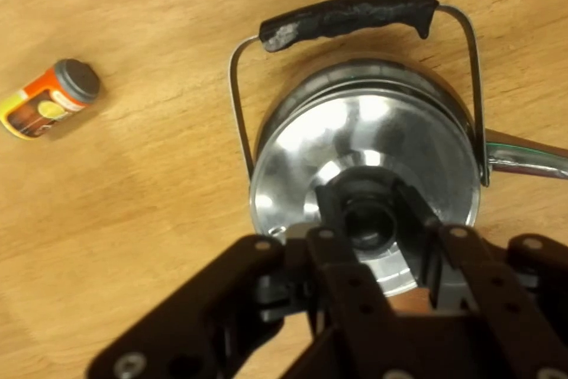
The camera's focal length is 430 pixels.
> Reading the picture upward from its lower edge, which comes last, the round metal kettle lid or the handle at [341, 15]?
the handle
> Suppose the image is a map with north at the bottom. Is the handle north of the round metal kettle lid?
no
